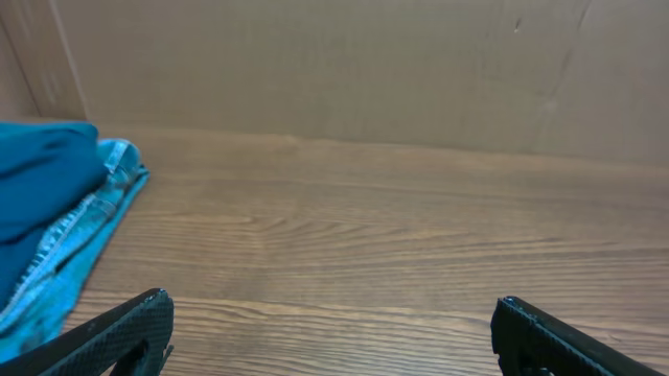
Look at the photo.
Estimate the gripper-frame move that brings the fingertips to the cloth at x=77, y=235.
238 mm to the left / 104 mm down / 189 mm forward

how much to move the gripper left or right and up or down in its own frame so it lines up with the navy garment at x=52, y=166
267 mm to the left / 49 mm down

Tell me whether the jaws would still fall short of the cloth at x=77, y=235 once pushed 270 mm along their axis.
No

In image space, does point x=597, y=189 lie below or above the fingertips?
Above

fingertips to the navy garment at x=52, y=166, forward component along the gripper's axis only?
Around 223 mm

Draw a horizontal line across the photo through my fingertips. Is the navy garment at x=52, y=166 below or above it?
Above

